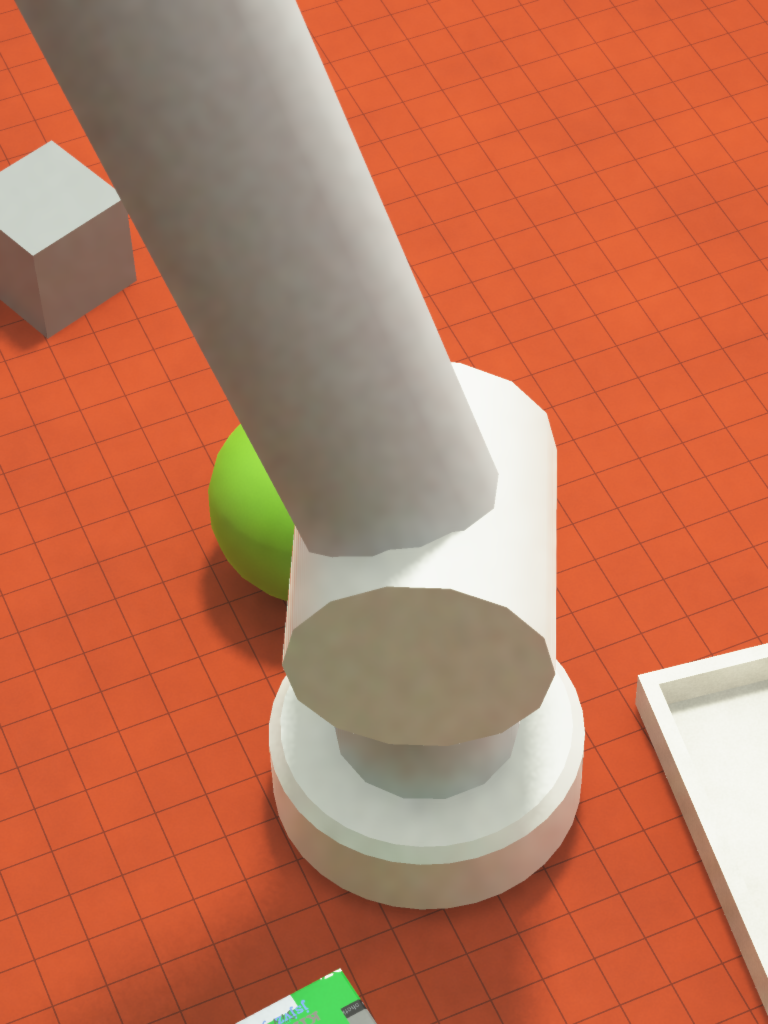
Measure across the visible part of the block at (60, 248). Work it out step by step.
Physical span ≈ 6.3 cm
Edges: (7, 167), (97, 305)
Span in pixels = √((97 − 7)² + (305 − 167)²) = 165 px
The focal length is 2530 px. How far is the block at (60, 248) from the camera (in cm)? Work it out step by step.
Distance from the camera = focal length × physical span / span in pixels = 2530 × 6.3 / 165 = 96.6 cm
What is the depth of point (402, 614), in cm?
70.6
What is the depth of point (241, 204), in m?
0.607
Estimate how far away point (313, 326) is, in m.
0.639
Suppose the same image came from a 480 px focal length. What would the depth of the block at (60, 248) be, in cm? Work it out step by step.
Distance from the camera = focal length × physical span / span in pixels = 480 × 6.3 / 165 = 18.3 cm
